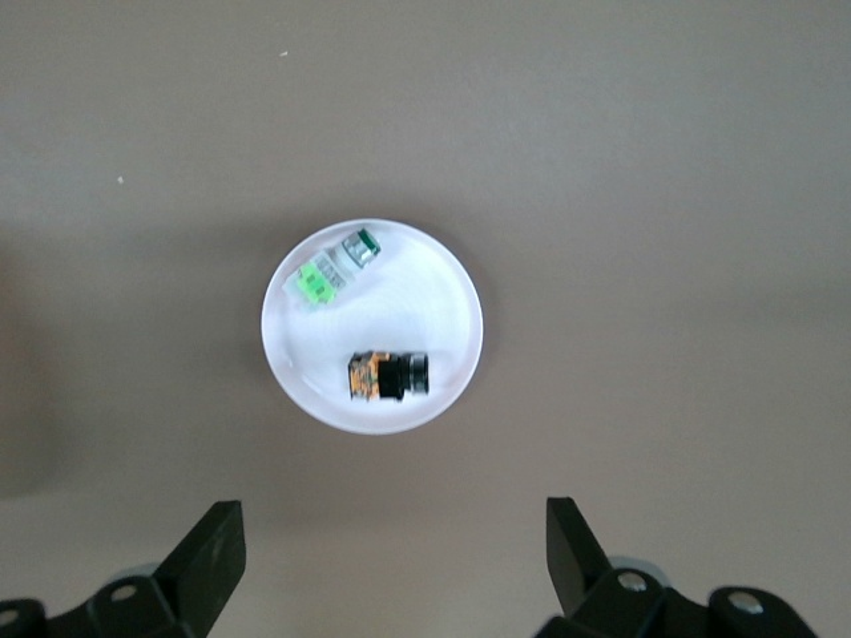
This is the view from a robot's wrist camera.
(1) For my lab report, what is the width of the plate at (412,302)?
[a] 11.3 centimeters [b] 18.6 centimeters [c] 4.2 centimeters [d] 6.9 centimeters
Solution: [b] 18.6 centimeters
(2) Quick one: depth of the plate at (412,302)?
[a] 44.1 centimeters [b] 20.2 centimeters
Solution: [a] 44.1 centimeters
